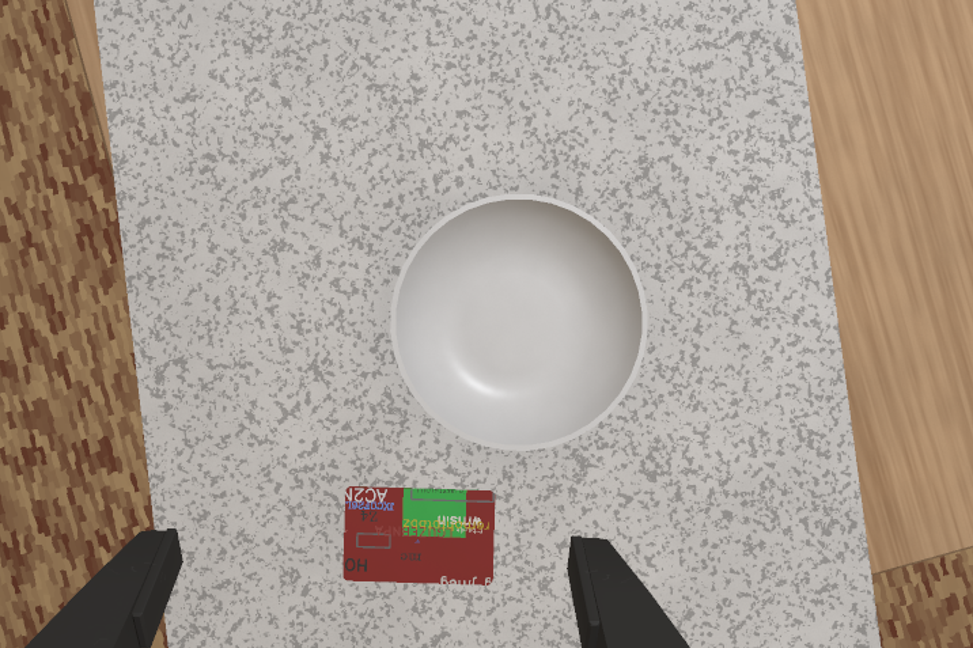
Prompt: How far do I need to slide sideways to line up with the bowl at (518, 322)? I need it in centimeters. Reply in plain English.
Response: The TCP must translate sideways to align with the bowl at (518, 322), by 5.8 cm to the right.

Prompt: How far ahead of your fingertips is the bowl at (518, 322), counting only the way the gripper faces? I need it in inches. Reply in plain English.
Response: Only counting the approach direction, the bowl at (518, 322) is forward of the fingertip plane by 11.5 in.

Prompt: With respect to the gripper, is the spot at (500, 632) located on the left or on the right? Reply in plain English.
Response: In the photo, the spot at (500, 632) is found to the right of the gripper.

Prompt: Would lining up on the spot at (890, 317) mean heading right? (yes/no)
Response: Yes.

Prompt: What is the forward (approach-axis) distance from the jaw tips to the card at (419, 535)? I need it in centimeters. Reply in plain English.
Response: Projected onto the approach axis, the distance from the fingertips to the card at (419, 535) comes to 23.3 cm.

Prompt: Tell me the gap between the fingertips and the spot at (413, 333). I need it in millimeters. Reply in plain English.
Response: From the fingertips, the distance to the spot at (413, 333) comes to 301 mm.

